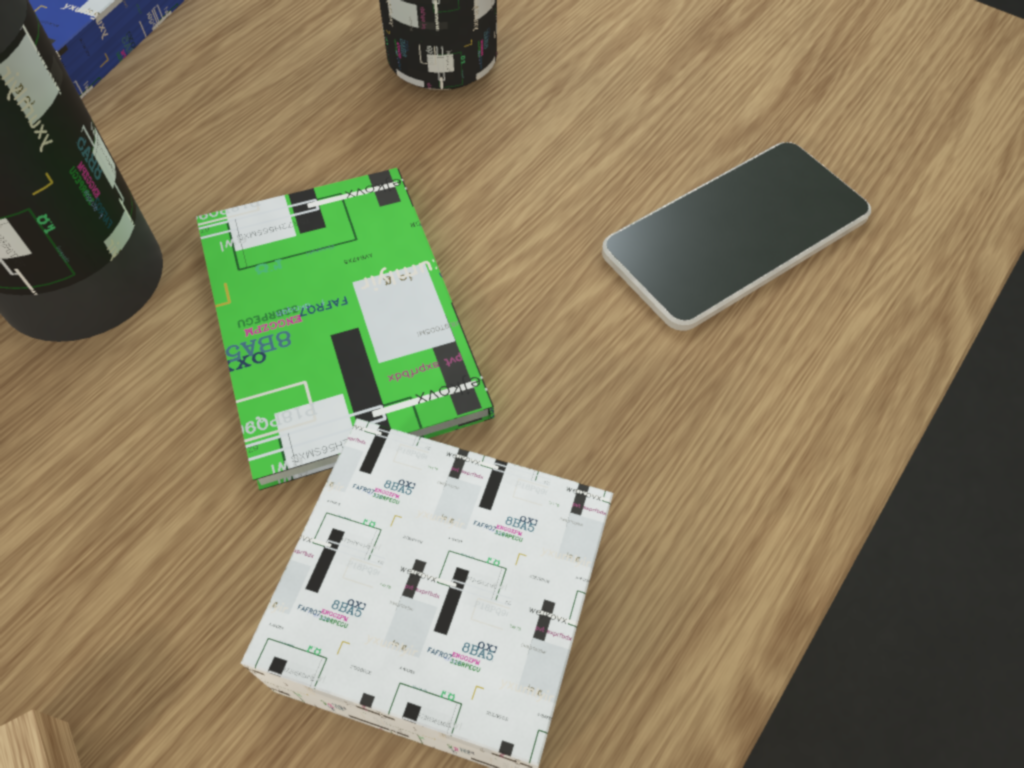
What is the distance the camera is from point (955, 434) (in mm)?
1122

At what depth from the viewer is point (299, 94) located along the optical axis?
0.535 meters

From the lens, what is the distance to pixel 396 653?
300 mm

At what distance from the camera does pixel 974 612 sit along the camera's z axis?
99.5cm

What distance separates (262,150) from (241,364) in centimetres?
16.6

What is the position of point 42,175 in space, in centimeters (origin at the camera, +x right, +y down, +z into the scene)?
(-20.2, -9.0, 35.5)

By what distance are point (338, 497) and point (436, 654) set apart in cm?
7.5

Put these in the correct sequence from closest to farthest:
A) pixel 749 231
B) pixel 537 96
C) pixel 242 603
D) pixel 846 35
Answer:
pixel 242 603 → pixel 749 231 → pixel 537 96 → pixel 846 35

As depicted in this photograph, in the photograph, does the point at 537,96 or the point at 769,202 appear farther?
the point at 537,96

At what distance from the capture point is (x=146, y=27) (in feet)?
1.835

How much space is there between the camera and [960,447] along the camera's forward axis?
43.76 inches

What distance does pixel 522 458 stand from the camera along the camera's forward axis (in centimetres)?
40.0

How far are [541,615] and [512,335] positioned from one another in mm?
172

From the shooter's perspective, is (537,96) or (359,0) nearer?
(537,96)

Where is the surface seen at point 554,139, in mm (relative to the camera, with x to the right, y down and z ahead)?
(27, -153, 516)

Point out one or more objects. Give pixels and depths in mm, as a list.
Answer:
- box (434, 596): 311 mm
- book (336, 324): 425 mm

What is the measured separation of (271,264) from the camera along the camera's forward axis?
44.6 centimetres
